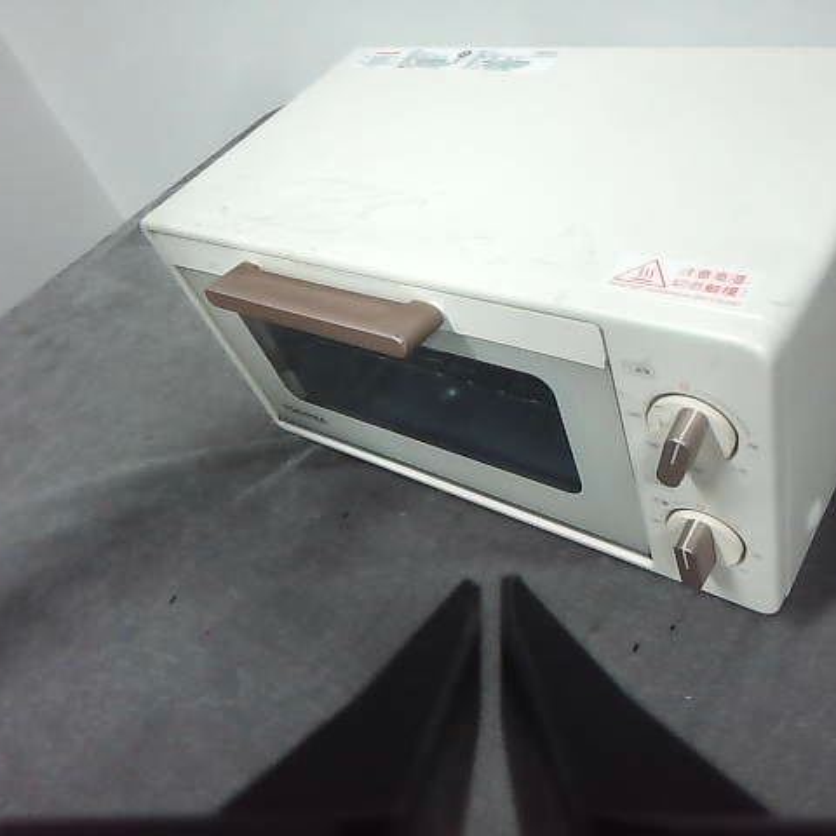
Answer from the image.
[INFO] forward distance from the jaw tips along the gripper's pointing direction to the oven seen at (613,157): 27.2 centimetres
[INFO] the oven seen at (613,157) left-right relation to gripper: right
